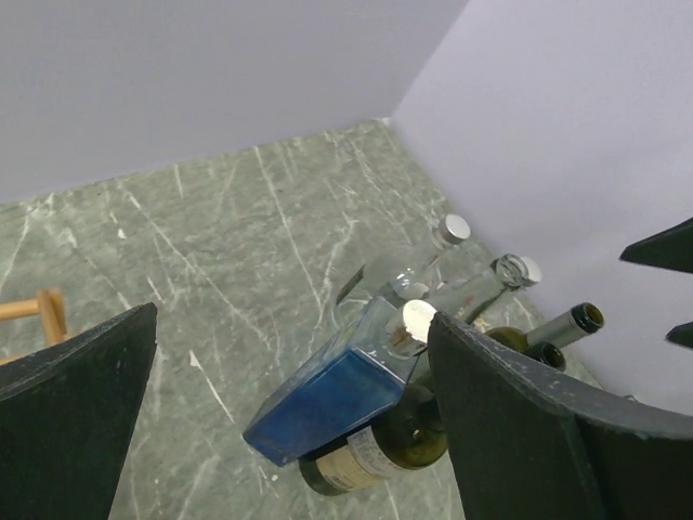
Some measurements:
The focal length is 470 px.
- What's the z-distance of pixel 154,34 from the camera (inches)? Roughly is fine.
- 20 in
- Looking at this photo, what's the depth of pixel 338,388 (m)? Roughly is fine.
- 0.36 m
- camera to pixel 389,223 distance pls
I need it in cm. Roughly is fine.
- 83 cm
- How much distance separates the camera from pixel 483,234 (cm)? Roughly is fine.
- 96 cm
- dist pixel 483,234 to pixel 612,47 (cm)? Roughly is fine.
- 38 cm
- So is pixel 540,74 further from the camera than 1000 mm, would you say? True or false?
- False
